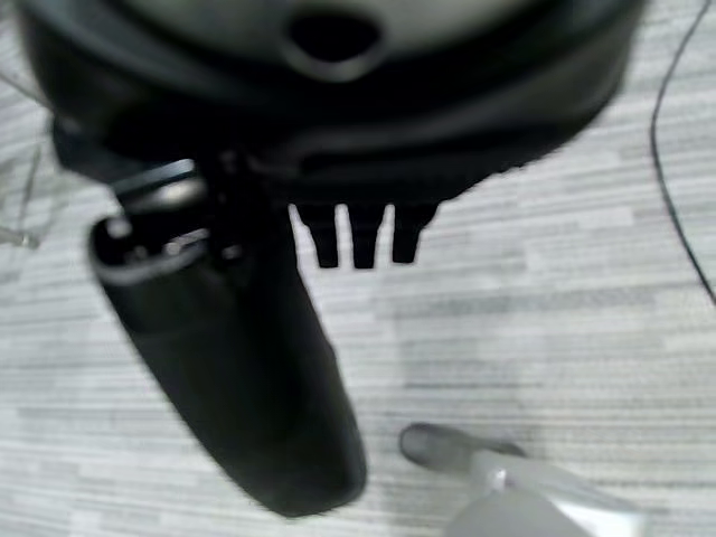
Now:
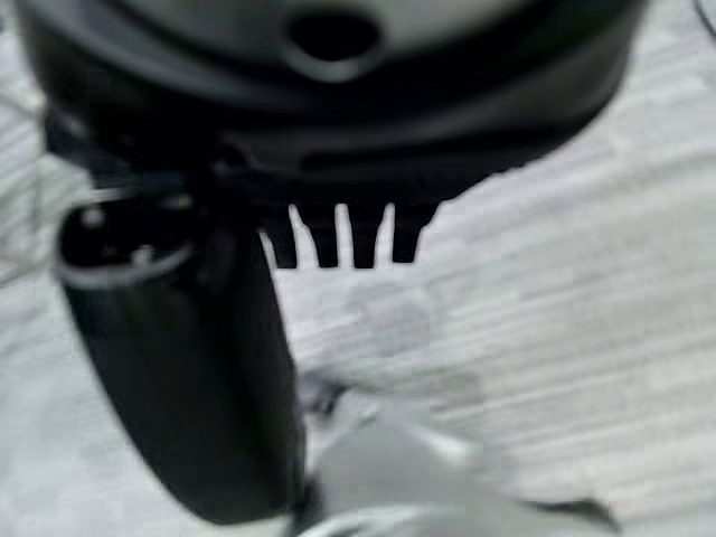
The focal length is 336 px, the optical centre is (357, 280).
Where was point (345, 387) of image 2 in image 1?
hidden
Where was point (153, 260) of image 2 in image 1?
on the gripper
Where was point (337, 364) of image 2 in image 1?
hidden
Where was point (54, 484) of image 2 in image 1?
out of view
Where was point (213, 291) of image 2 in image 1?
on the gripper
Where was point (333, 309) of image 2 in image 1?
hidden
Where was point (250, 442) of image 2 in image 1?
on the gripper
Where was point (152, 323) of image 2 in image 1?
on the gripper
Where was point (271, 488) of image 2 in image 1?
on the gripper
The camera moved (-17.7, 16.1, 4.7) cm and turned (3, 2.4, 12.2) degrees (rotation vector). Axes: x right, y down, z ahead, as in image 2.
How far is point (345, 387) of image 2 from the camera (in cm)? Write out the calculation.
In image 1: hidden, so can't triangulate
Depth ≈ 64.8 cm
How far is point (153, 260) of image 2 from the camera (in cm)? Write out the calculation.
In image 1: it moves with the camera, so can't triangulate
Depth ≈ 4.9 cm
